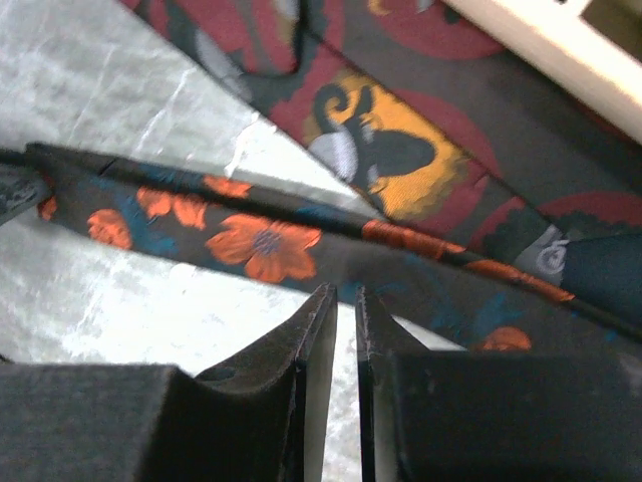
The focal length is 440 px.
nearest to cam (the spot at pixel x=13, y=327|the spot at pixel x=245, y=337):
The spot at pixel x=245, y=337
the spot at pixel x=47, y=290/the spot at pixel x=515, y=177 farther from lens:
The spot at pixel x=47, y=290
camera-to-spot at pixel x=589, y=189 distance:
13.6 centimeters
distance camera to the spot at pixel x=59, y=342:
24.4 centimeters
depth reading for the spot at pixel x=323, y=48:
15.2 centimeters
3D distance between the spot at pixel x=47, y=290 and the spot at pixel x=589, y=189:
25.2 centimeters
